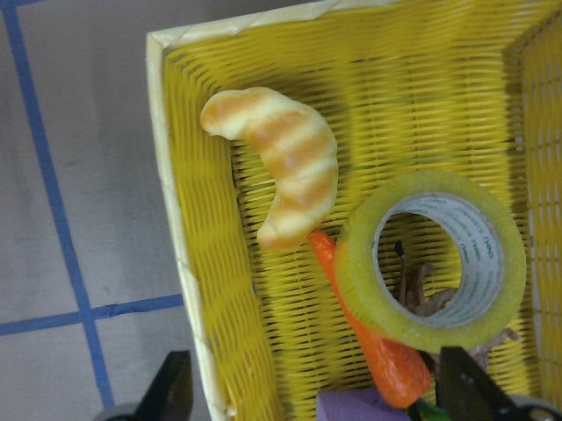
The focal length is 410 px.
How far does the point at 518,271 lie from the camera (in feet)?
0.808

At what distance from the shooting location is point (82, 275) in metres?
0.315

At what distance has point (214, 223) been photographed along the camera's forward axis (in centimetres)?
27.3

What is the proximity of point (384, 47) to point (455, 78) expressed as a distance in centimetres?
5.9

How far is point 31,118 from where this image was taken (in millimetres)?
295

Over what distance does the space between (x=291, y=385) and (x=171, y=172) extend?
194 millimetres

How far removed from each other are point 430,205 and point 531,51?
0.420 feet

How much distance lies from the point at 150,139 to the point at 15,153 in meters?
0.101

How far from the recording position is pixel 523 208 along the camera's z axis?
1.004 feet

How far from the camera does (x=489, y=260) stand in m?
0.259

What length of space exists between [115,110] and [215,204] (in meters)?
0.104

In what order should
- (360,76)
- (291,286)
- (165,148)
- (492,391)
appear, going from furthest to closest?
(291,286) > (360,76) > (165,148) > (492,391)

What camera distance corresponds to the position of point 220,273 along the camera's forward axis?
27.4 cm

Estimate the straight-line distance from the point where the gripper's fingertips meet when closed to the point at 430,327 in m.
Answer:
0.106

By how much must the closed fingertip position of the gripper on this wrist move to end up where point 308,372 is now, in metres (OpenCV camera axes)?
(0.008, 0.068, 0.159)

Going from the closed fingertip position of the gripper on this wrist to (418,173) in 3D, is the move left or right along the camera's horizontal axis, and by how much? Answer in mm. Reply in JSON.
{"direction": "right", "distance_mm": 73}

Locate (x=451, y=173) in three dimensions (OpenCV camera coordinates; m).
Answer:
(0.107, -0.024, 0.258)

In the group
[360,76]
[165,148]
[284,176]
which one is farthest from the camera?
[360,76]

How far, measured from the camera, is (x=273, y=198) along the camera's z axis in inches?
11.86

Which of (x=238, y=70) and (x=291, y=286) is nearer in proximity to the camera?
(x=238, y=70)

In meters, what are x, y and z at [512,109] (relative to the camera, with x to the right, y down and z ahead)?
(0.166, -0.074, 0.293)

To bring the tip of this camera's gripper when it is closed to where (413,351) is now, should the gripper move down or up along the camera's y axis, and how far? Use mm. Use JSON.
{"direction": "down", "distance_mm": 41}

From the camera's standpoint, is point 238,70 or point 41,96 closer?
point 238,70

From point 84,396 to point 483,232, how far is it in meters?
0.329

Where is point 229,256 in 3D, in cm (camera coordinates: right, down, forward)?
(-3.7, 3.1, 28.4)

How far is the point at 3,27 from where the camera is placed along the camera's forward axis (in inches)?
11.18
